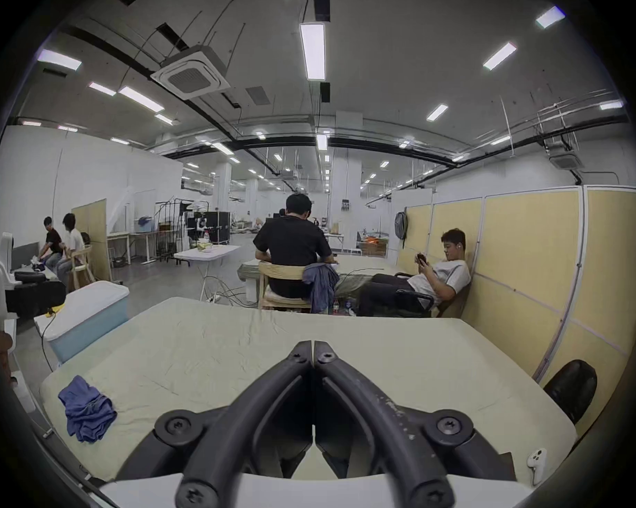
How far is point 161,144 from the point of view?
17.854ft

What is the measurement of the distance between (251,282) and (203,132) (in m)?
6.531

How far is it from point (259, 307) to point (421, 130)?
8523mm

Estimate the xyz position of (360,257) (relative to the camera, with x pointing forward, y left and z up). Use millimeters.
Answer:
(3093, -681, -60)

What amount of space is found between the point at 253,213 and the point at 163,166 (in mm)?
3944

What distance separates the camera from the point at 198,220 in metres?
5.597

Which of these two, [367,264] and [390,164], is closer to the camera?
[367,264]

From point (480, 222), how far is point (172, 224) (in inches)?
250.98

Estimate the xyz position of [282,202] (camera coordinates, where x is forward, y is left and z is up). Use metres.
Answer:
(7.651, 1.430, 2.079)

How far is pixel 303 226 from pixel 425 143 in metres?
7.170

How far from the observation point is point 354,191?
644.6cm

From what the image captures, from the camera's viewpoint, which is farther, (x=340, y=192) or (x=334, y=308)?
(x=340, y=192)

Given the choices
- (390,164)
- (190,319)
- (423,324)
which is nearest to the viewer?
(190,319)

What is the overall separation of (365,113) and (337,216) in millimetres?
4097

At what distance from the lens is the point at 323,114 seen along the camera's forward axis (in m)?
6.322

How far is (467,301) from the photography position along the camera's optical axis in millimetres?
1357

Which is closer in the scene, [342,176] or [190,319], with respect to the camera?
[190,319]

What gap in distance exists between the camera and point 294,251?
1.336 m

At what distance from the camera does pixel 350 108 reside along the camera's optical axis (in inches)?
226.45

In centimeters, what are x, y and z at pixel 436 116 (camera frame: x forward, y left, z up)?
(487.5, -411.1, 478.9)

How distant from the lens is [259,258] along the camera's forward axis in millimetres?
1484

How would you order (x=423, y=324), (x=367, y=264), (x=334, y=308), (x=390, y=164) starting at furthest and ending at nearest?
1. (x=390, y=164)
2. (x=367, y=264)
3. (x=334, y=308)
4. (x=423, y=324)

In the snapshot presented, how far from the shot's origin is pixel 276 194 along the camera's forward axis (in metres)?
7.612
